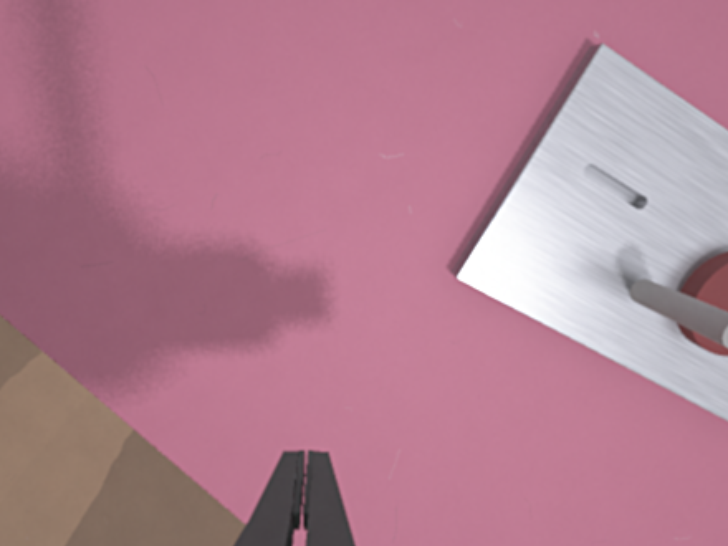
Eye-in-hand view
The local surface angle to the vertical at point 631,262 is 90 deg.
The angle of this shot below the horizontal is 73 deg.
